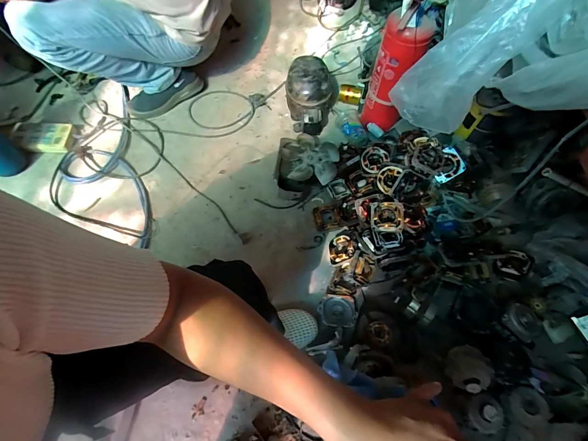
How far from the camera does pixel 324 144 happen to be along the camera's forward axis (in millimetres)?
1015

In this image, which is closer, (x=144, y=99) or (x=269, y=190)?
(x=269, y=190)

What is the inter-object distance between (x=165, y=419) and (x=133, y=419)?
6.7cm

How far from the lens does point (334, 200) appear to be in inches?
38.13

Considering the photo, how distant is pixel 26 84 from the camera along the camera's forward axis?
1.151 metres

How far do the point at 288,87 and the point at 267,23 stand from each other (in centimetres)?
54.9

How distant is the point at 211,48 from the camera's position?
3.417 feet

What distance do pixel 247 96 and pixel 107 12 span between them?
0.470 meters

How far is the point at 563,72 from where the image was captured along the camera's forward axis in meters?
0.370

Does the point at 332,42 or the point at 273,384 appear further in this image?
the point at 332,42

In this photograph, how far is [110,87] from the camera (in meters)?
1.139

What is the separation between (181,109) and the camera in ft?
3.750

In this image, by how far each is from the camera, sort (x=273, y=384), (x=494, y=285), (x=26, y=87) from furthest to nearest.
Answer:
1. (x=26, y=87)
2. (x=494, y=285)
3. (x=273, y=384)

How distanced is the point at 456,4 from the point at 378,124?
0.490 metres

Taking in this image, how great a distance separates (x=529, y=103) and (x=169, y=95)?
1.048 metres

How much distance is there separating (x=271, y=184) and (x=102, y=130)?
23.41 inches

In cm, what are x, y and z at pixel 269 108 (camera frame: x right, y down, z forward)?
(-8.7, -40.3, 116.0)

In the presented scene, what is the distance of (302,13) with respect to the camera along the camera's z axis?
4.586 feet

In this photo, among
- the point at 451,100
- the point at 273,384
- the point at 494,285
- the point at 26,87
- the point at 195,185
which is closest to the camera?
the point at 273,384

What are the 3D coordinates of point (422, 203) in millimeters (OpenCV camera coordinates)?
(363, -49, 910)

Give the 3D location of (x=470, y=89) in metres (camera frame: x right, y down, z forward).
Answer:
(0.283, -0.210, 0.516)

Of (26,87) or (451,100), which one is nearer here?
(451,100)

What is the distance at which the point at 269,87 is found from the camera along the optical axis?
1221 millimetres
